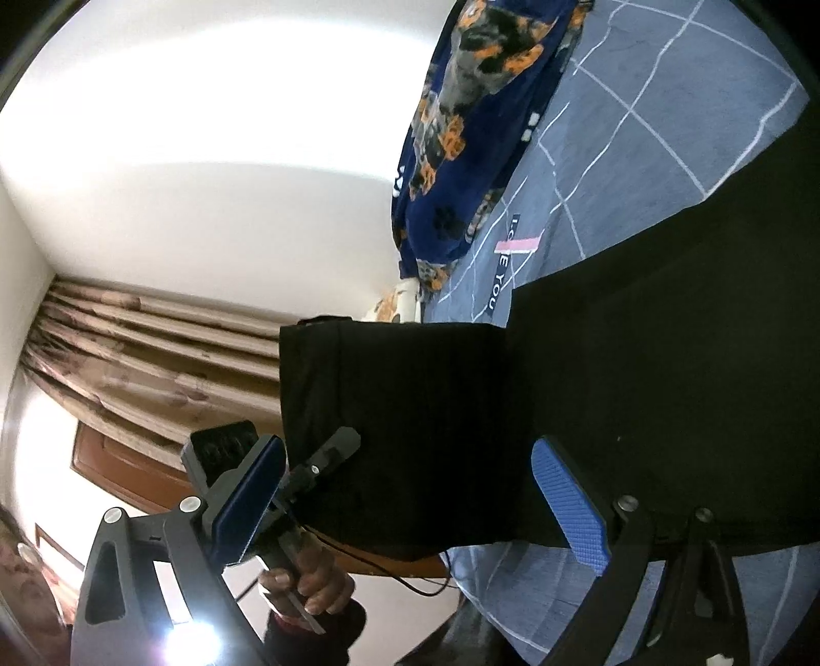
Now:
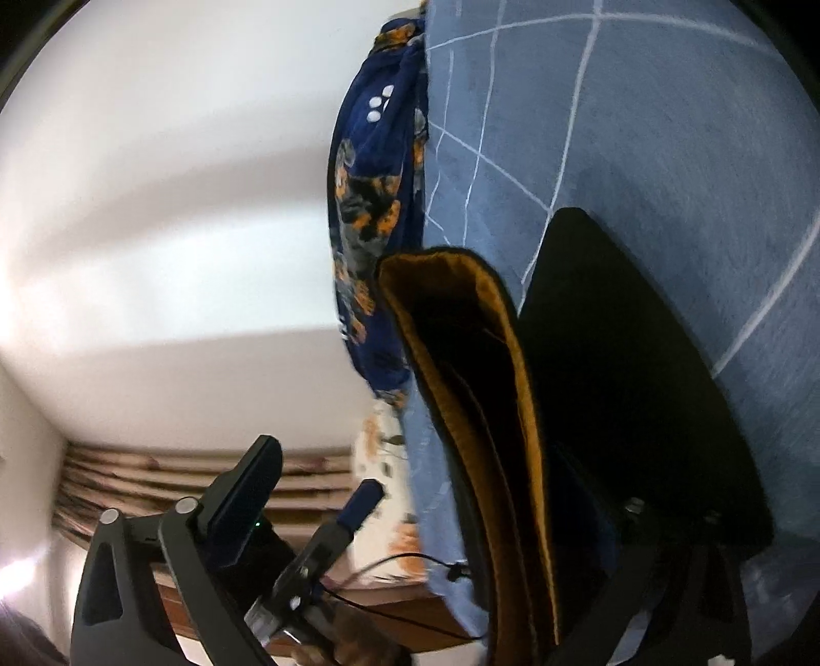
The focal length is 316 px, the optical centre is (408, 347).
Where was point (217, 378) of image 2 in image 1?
[231, 211]
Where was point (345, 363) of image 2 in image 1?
[383, 227]
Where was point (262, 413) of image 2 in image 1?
[270, 264]
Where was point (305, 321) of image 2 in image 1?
[358, 163]
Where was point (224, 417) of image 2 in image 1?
[226, 260]
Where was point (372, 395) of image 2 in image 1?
[401, 272]
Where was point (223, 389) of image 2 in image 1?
[235, 225]
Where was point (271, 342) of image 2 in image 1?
[308, 178]
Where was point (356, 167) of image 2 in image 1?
[503, 0]
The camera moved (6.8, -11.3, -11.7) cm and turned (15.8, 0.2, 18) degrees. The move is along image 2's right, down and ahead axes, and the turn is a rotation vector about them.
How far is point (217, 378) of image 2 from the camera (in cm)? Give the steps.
In image 1: (231, 211)
Lens distortion: too large to triangulate
Depth ≈ 94.5 cm
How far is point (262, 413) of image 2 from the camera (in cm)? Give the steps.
In image 1: (270, 264)
Lens distortion: too large to triangulate
Depth ≈ 112.0 cm
